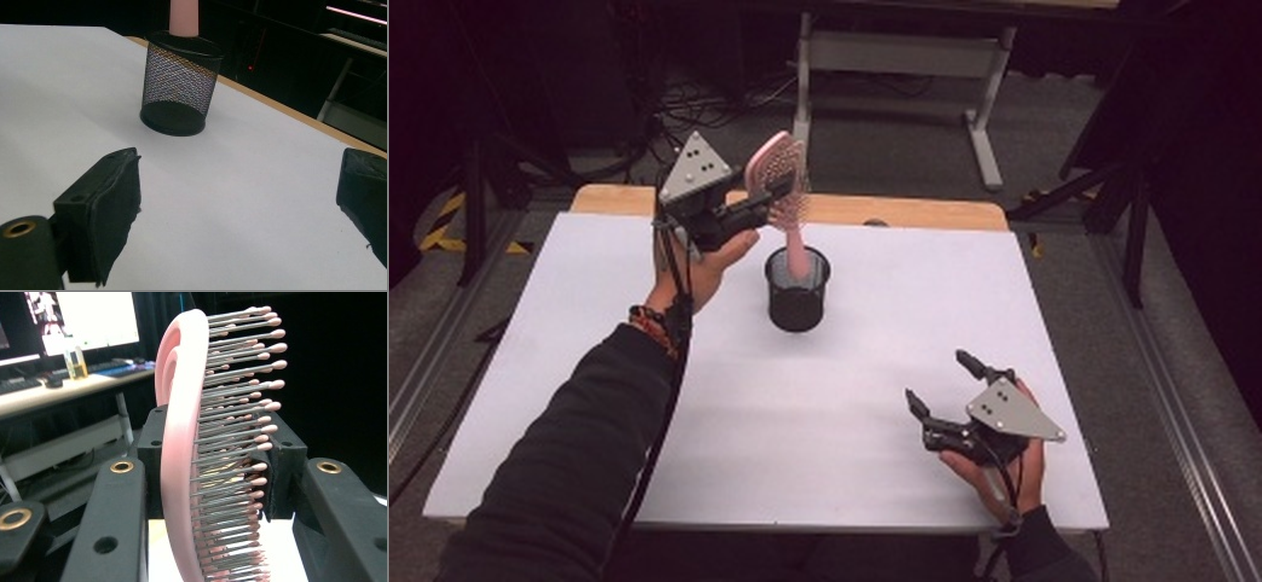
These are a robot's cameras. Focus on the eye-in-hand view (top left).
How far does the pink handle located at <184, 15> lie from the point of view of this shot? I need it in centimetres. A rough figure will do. 24 centimetres
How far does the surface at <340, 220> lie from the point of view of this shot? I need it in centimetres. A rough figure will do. 24 centimetres
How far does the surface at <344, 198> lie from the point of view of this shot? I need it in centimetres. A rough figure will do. 9 centimetres
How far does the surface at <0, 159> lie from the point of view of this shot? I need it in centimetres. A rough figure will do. 23 centimetres
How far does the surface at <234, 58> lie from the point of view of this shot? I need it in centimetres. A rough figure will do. 178 centimetres
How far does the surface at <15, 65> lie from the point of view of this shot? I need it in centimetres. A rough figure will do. 38 centimetres
